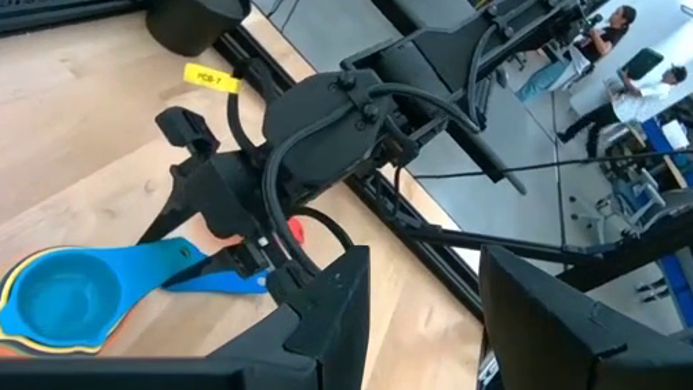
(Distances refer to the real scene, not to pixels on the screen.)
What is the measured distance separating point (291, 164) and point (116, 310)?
0.602 ft

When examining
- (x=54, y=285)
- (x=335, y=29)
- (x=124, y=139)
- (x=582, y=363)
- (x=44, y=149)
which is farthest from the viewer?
(x=335, y=29)

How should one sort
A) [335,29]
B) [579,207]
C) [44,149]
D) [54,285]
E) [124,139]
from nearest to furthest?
1. [54,285]
2. [44,149]
3. [124,139]
4. [335,29]
5. [579,207]

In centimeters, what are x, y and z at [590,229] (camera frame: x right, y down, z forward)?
(253.3, 35.8, 441.8)

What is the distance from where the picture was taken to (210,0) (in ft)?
1.867

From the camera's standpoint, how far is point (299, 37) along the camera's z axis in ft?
8.801

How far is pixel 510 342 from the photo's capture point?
85 millimetres

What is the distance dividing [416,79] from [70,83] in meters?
0.381

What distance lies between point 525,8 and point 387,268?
16.79 inches

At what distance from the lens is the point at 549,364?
0.069 meters

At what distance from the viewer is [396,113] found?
319 mm

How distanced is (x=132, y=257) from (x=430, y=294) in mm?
483

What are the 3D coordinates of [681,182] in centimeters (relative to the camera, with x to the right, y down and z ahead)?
(363.7, -13.3, 451.0)

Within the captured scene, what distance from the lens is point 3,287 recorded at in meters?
0.310

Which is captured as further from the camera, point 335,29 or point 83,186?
point 335,29

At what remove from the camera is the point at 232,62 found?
692mm

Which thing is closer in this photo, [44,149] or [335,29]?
[44,149]

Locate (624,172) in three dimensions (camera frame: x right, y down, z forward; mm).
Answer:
(3261, -257, 4934)

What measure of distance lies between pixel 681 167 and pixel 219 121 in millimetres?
5608

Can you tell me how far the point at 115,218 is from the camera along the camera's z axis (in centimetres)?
44.9

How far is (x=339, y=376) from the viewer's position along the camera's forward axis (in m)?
0.070

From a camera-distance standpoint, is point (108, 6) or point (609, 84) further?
point (609, 84)

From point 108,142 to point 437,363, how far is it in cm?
51.2
